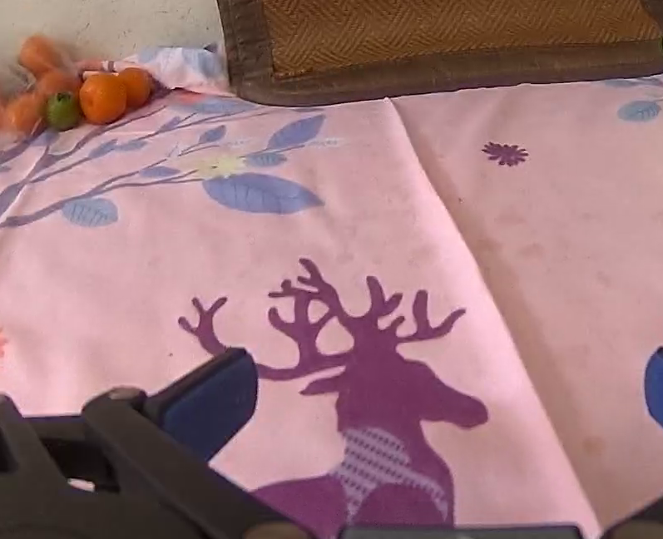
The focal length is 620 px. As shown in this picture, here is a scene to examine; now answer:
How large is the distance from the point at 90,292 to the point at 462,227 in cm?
17.4

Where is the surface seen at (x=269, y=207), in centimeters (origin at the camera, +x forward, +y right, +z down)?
(31.2, -3.2, -3.1)

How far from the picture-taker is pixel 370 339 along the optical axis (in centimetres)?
23.2

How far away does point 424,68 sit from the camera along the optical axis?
436mm

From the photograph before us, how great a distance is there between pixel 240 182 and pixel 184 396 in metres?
0.235

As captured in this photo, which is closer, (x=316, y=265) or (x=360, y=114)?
(x=316, y=265)

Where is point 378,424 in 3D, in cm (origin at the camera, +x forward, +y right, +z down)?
(20.1, 1.4, 5.1)

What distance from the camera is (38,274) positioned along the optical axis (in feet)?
0.934

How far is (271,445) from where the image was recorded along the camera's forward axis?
0.655 feet

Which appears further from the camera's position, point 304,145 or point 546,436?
point 304,145

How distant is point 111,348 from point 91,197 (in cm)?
13.0

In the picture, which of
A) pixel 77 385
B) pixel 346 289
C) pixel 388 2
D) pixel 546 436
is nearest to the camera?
pixel 546 436

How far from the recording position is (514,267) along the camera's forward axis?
0.831ft

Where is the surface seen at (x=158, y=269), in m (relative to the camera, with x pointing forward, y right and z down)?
(0.280, -0.080, 0.001)

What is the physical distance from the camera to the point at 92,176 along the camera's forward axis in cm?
36.1

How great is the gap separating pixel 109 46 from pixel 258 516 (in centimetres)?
50.9

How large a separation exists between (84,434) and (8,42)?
506mm

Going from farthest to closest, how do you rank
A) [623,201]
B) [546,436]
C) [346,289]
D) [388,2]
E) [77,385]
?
[388,2], [623,201], [346,289], [77,385], [546,436]

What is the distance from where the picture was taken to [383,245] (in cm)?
27.5

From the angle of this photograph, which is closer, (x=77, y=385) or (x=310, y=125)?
(x=77, y=385)

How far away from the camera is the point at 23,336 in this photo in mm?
250

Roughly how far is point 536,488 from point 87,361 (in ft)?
0.570

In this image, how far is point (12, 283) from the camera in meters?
0.280
